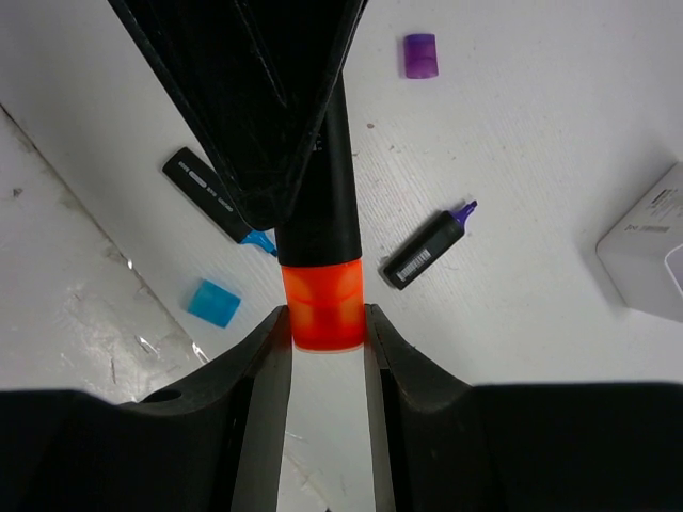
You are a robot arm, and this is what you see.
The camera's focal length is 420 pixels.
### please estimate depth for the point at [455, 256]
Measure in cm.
approx. 37.0 cm

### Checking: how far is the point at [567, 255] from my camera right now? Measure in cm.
approx. 40.7 cm

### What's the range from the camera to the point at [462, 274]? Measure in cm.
approx. 37.5 cm

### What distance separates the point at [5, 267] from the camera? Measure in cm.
approx. 27.2 cm

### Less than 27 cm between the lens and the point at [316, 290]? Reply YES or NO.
YES

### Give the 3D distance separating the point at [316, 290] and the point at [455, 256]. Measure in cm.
approx. 25.8 cm

